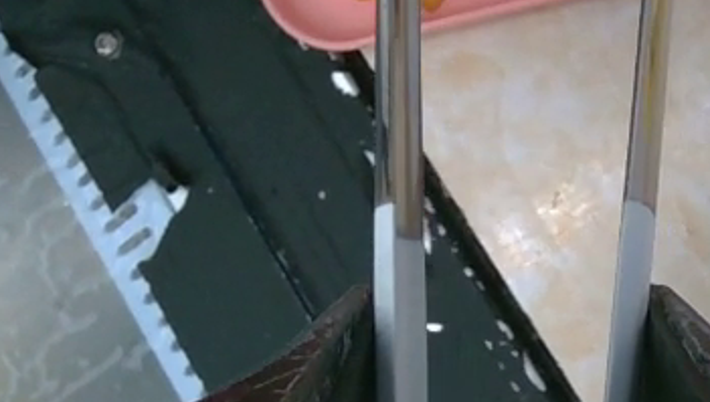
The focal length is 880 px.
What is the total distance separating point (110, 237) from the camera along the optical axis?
37.0cm

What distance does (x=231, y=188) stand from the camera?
0.346 m

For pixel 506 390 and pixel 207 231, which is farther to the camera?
pixel 207 231

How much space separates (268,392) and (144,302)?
0.274 metres

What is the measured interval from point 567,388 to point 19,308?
22.6cm

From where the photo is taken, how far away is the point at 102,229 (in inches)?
14.63

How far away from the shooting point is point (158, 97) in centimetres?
35.8

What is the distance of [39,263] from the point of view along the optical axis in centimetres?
38.5

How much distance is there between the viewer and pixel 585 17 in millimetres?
291

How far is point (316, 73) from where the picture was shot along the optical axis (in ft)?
1.095

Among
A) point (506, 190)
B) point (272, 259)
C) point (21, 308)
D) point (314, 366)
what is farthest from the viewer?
point (21, 308)

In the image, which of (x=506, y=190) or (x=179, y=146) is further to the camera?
(x=179, y=146)

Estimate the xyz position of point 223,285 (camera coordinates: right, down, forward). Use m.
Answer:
(-0.047, 0.032, 0.348)

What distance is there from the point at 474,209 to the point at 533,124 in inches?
1.46

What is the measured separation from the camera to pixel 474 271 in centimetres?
31.3

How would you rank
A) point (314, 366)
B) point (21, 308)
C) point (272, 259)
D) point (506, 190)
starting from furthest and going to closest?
point (21, 308) > point (272, 259) > point (506, 190) > point (314, 366)

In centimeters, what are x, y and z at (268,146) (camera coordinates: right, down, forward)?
(-3.0, -2.1, 34.2)

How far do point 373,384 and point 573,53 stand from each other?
0.199m

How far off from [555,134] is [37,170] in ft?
0.697

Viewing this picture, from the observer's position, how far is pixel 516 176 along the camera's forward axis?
0.997ft

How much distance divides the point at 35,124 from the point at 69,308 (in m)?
0.075

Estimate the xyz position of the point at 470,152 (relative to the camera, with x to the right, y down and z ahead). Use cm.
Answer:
(4.2, -1.7, 31.1)

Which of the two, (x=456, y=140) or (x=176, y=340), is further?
(x=176, y=340)
